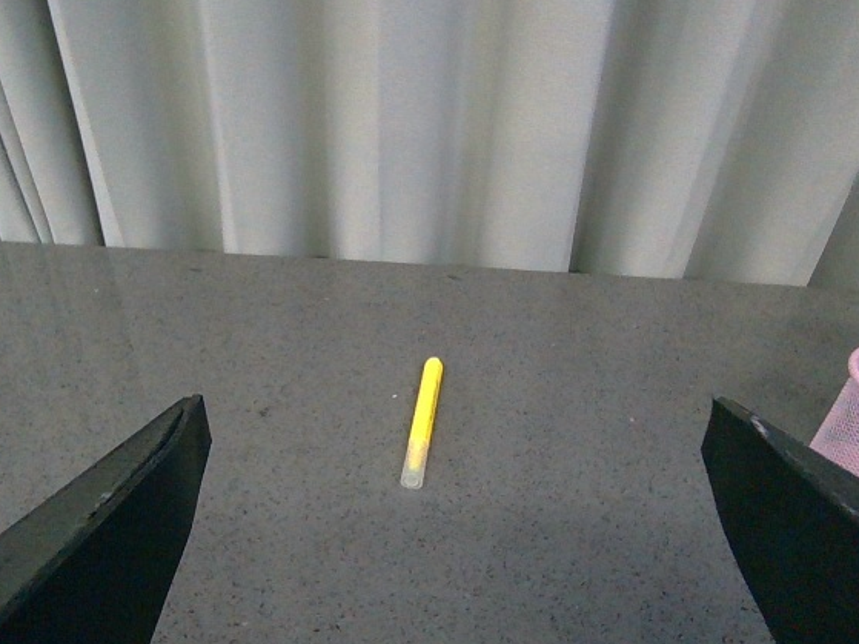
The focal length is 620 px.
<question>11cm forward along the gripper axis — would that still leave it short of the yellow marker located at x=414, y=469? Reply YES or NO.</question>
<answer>YES</answer>
